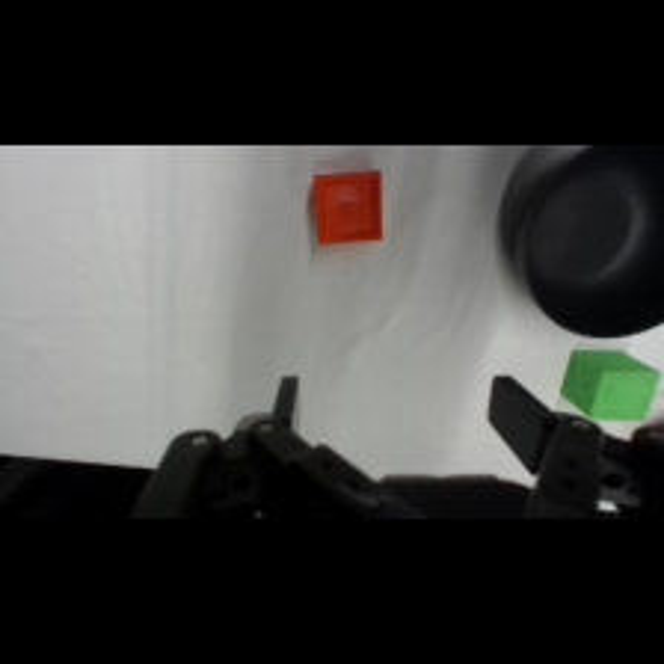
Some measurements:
Query: Looking at the picture, what's the actual width of the cube?
Options: 31 mm | 54 mm | 18 mm
Result: 54 mm
Query: Of the two, the bowl and the cube, which one is farther back?
Options: the bowl | the cube
Result: the bowl
Query: Any idea how far the bowl seen at (x=591, y=244) is from the cube seen at (x=348, y=206)?
Options: 250 mm | 461 mm | 135 mm
Result: 250 mm
